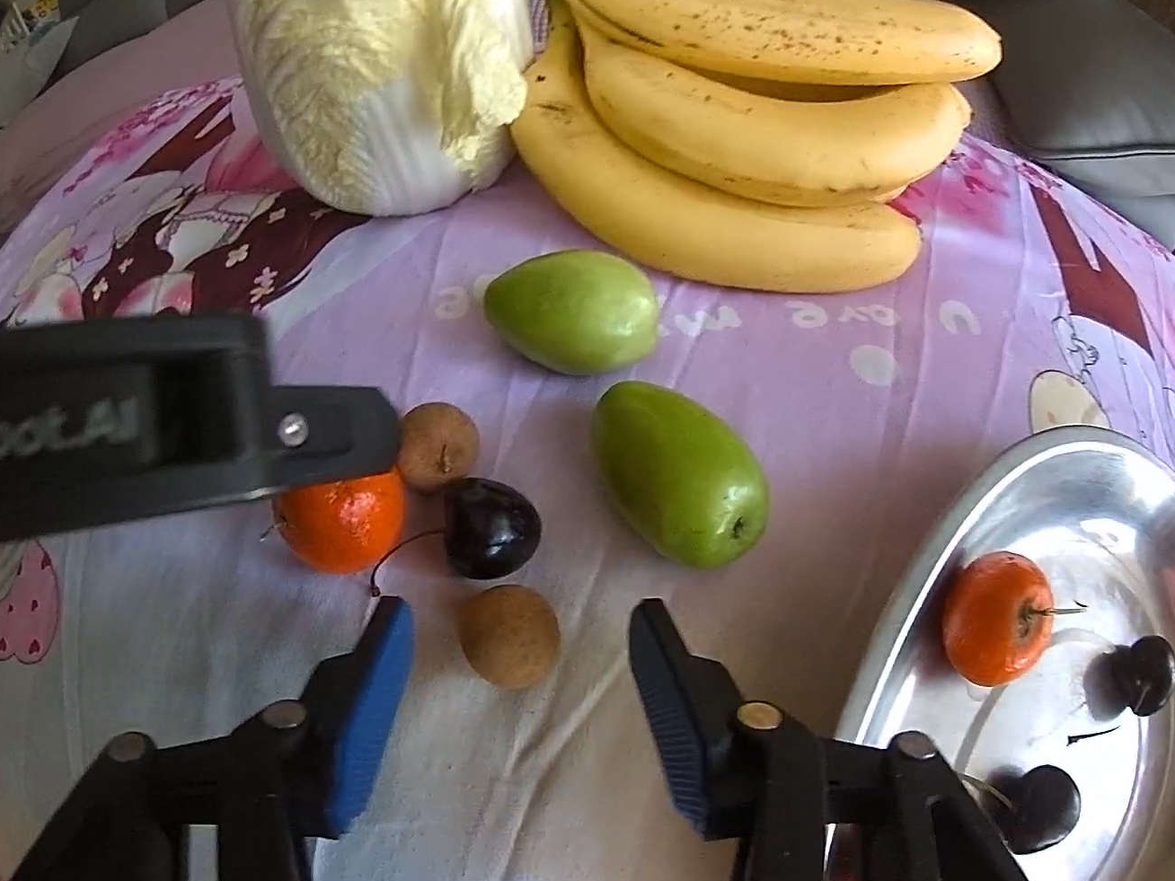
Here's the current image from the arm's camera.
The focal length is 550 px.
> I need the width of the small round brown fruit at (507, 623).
I'd put it at 2.4 centimetres.
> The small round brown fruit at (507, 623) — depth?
Depth: 12.9 centimetres.
